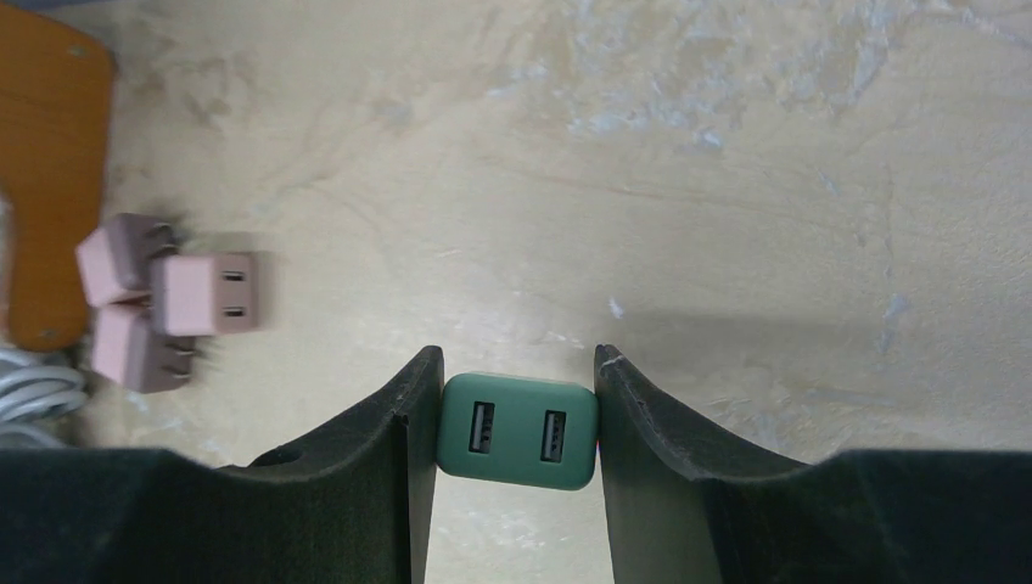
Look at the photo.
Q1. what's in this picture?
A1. A black two-fingered gripper holds a green USB charger over a scuffed beige surface, with some pink chargers, a brown object and a light-coloured cable off to the left.

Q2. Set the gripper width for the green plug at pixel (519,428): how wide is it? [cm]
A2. 2.4 centimetres

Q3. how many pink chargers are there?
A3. Three pink chargers

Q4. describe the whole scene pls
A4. The view looks down on a worn, scuffed beige surface, with the gripper's black fingers at the bottom closed around a green charger that has two USB ports. On the left is a small cluster of pink chargers beside a flat orange-brown object, with a coiled light-coloured cable below it. The rest of the surface is mostly clear.

